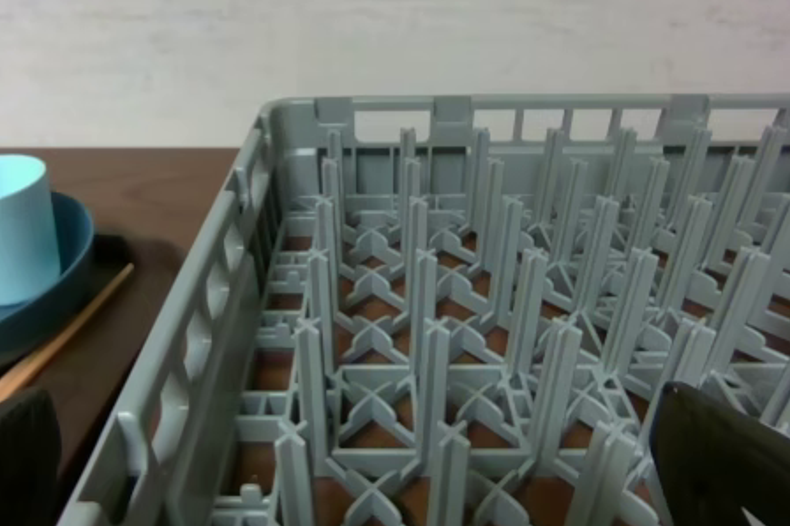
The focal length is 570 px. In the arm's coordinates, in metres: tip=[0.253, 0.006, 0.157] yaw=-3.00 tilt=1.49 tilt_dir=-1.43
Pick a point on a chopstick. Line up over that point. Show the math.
Chopstick: at (32, 369)
Going straight down, the gripper lands: below the picture
Error right in the picture ~ -0.198 m
Error up in the picture ~ 0.180 m
Picture right, in the arm's axes = (cos(yaw), sin(yaw)) = (cos(-3.00), sin(-3.00)) = (-0.990, -0.141)
Picture up, in the arm's axes = (-sin(yaw), cos(yaw)) = (0.141, -0.990)
Move = error right * picture right + error up * picture up = -0.198 * (-0.990, -0.141) + 0.180 * (0.141, -0.990) = (0.221, -0.150) m
Target = tip + move = (0.253, 0.006) + (0.221, -0.150) = (0.474, -0.144) m
Length of the move = sqrt(0.221**2 + (-0.150)**2) = 0.267 m
Lined up to begin with (within 0.02 m)? 0.267 >= 0.02, so no
